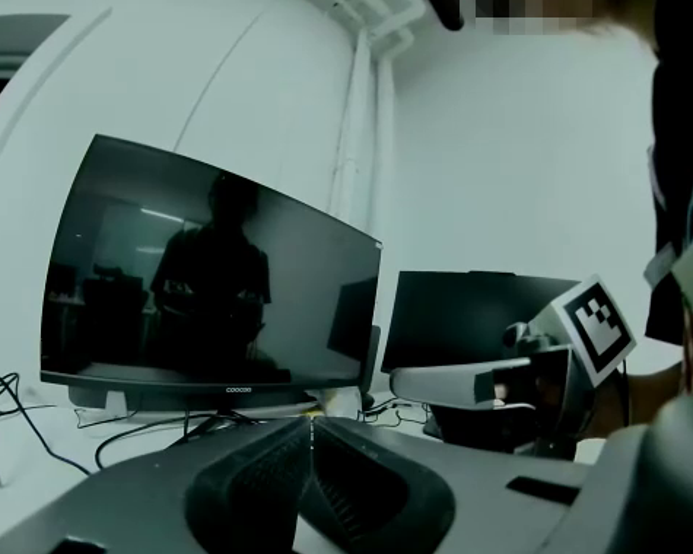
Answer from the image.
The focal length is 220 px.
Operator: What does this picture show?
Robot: A wide-angle view of a white desk with two dark-screened monitors, loose black cables and a device bearing a black-and-white square marker, with dark gripper parts in the foreground.
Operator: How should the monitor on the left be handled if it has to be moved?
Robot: Hold its frame or stand, avoid pressing the screen
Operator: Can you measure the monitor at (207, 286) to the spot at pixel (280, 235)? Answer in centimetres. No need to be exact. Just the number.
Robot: 15
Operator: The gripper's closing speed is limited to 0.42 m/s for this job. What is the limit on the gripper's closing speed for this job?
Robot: The gripper's closing speed is limited to 0.42 m/s.
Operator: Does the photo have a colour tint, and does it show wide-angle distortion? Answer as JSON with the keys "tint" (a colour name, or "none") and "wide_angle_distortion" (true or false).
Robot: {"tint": "green", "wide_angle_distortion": true}
